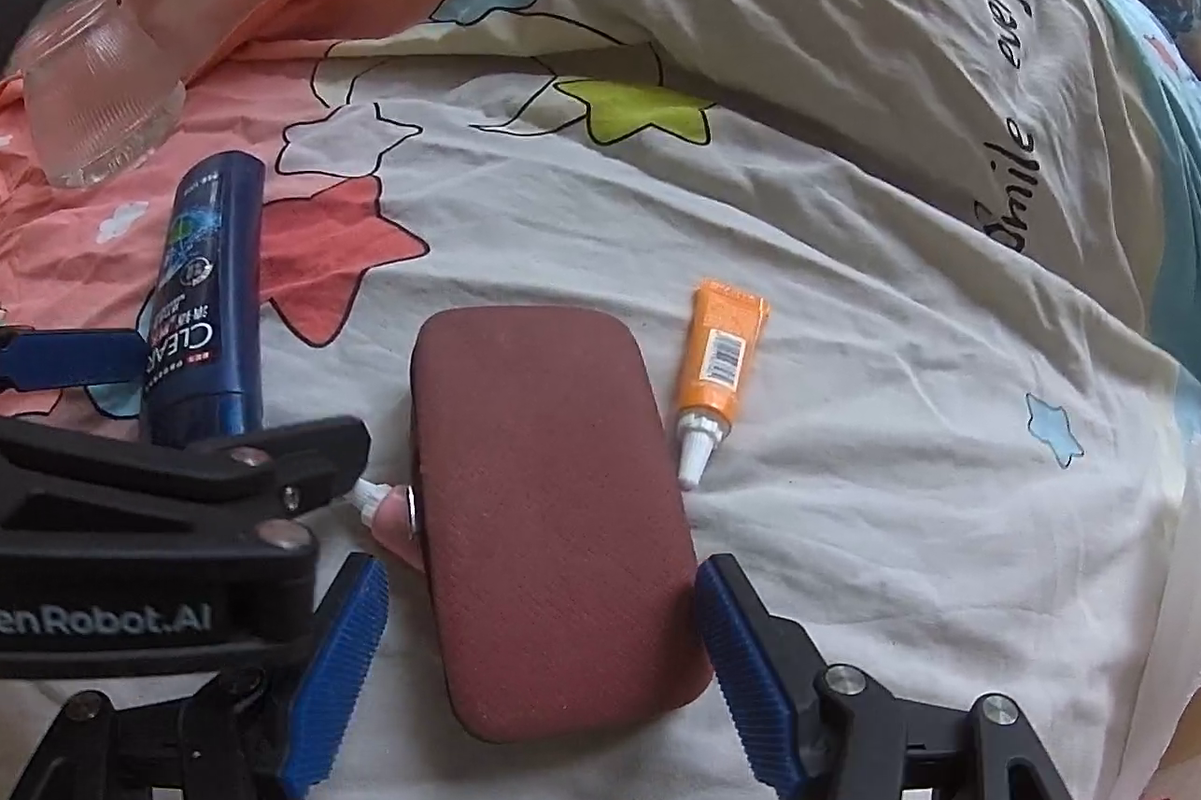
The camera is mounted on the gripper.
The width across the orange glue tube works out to 0.7 inches.
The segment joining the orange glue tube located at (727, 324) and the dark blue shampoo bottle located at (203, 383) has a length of 5.7 inches.
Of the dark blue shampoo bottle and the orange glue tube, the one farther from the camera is the orange glue tube.
